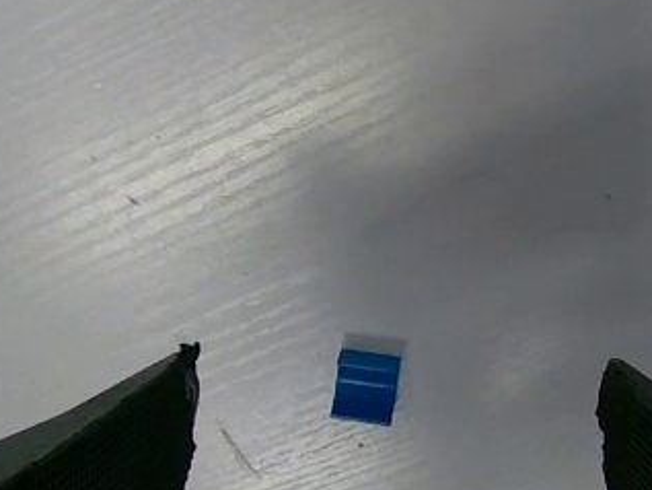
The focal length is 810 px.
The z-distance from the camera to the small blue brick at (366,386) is 20.6 centimetres.
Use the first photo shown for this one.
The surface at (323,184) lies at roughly 20.1 centimetres from the camera.
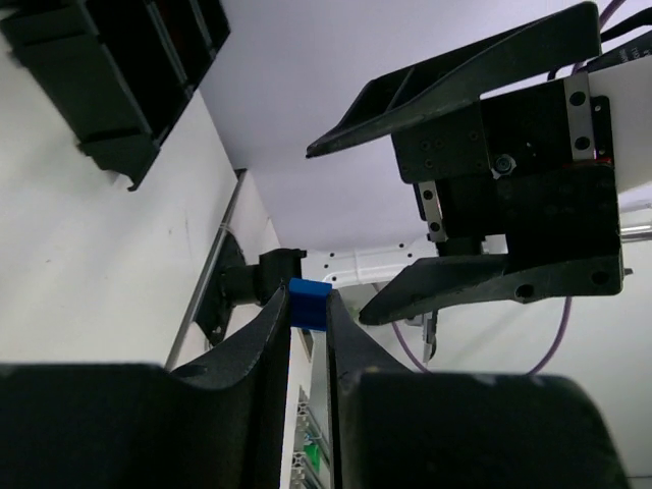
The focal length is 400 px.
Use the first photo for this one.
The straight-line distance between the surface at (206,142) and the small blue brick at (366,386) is 7.3 centimetres.
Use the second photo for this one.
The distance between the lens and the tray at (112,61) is 33.0 centimetres.
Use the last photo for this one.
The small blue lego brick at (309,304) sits 14.2 centimetres from the camera.
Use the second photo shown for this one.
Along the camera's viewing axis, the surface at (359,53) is 67.3 centimetres out.
